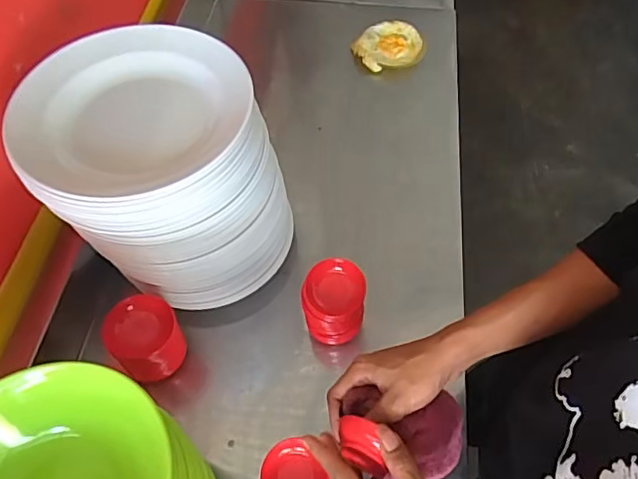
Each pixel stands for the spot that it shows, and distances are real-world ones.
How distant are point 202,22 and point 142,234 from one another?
28.73 inches

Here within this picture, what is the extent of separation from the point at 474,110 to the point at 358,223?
53.32 inches

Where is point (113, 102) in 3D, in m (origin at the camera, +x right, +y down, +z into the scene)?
(-0.207, -0.140, 0.560)

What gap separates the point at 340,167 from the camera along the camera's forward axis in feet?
3.157

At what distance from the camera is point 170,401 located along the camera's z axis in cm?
70.4

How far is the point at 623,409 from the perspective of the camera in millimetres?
306

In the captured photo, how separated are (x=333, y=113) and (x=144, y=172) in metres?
0.511

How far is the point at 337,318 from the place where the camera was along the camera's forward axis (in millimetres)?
618

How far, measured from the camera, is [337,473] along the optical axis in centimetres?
46.8

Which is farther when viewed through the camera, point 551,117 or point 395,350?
point 551,117

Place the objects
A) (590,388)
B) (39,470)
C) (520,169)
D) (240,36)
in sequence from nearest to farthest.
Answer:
1. (590,388)
2. (39,470)
3. (240,36)
4. (520,169)

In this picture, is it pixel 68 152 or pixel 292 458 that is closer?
pixel 68 152

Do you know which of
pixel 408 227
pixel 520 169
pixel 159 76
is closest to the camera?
pixel 159 76

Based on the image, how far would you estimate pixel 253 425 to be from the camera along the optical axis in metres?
0.655

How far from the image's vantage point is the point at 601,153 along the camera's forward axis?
6.406 ft

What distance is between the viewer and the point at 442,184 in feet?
3.345

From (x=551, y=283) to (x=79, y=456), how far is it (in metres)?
0.398

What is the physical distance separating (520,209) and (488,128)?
456 millimetres

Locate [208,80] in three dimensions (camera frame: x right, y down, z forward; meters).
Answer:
(-0.115, -0.167, 0.566)

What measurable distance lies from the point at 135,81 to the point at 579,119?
81.89 inches

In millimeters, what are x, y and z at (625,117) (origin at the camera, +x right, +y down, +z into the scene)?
(1251, -494, 2062)

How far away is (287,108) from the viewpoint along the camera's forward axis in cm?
93.2

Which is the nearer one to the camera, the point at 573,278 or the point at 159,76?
the point at 573,278
